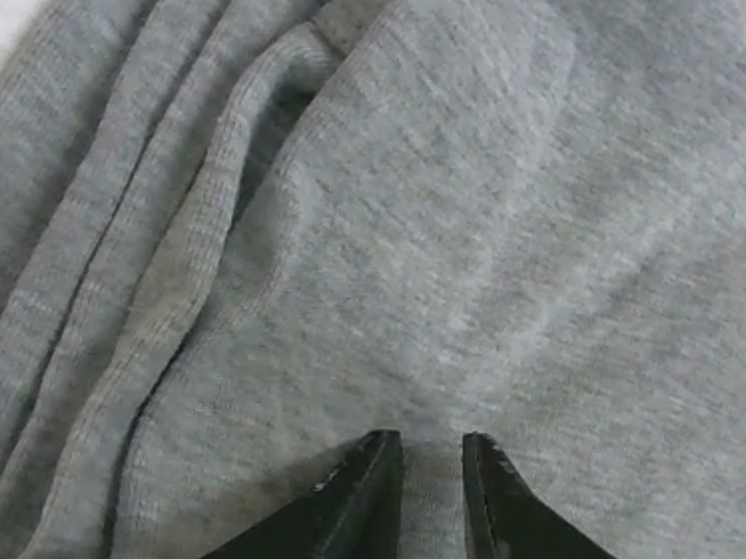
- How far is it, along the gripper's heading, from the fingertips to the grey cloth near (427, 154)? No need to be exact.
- 5 centimeters.
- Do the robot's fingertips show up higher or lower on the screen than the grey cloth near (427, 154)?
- Lower.
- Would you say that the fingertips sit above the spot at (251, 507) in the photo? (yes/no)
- Yes.
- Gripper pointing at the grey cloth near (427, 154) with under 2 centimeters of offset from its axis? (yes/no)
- No.
